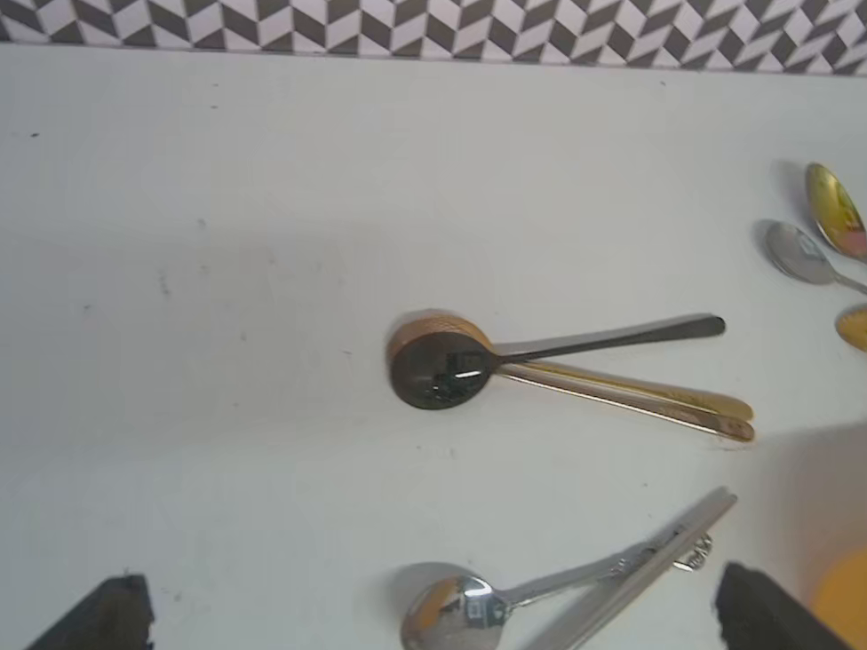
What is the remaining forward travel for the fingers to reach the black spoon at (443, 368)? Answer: 7.9 inches
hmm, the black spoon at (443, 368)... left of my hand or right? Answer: right
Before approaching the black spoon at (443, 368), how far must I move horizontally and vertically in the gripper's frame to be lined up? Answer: 1.0 inches to the right / 4.6 inches down
